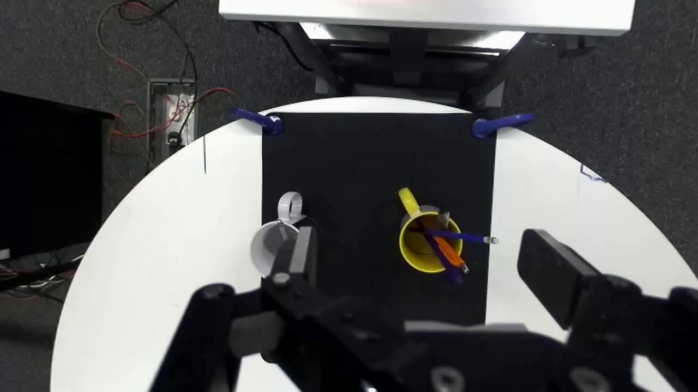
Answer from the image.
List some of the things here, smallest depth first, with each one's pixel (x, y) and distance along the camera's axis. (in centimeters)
orange pen: [451, 256], 48.7 cm
white mug: [266, 242], 57.0 cm
yellow mug: [414, 247], 57.1 cm
blue clamp: [481, 128], 57.7 cm
blue clamp: [271, 124], 61.1 cm
black mat: [348, 170], 62.3 cm

